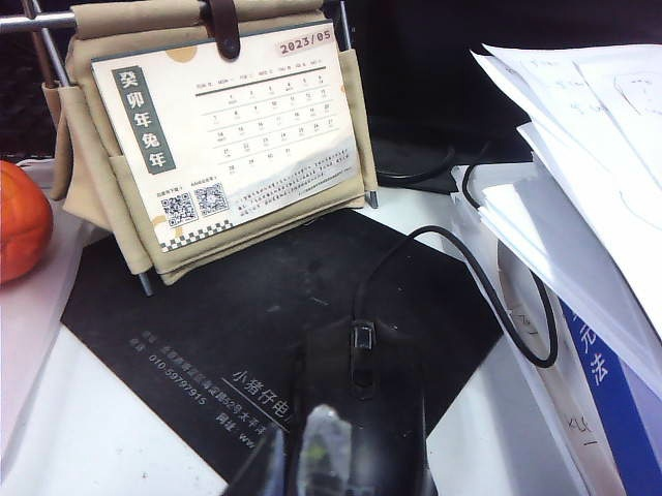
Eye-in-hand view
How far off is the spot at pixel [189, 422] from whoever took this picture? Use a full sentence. The distance from the camera to the spot at pixel [189, 422] is 22.4 cm.
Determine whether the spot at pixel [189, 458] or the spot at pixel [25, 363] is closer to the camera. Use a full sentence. Looking at the spot at pixel [189, 458] and the spot at pixel [25, 363], the camera sits closer to the spot at pixel [189, 458].
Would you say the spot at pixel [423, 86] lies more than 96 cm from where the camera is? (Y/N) N
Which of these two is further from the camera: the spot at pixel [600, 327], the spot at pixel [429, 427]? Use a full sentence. Comparing the spot at pixel [600, 327] with the spot at pixel [429, 427], the object at greater depth is the spot at pixel [429, 427].
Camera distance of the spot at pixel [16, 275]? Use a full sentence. As far as I can tell, the spot at pixel [16, 275] is 27.2 cm from the camera.
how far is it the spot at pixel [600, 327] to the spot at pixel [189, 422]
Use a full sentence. Measured in 3D, the distance from the spot at pixel [600, 327] to the spot at pixel [189, 422] is 18.2 cm.
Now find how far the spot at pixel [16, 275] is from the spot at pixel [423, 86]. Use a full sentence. The 3D distance between the spot at pixel [423, 86] and the spot at pixel [16, 275] comes to 32.5 cm.
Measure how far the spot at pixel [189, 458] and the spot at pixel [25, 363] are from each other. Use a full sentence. Going straight from the spot at pixel [189, 458] to the spot at pixel [25, 363] covers 10.8 cm.
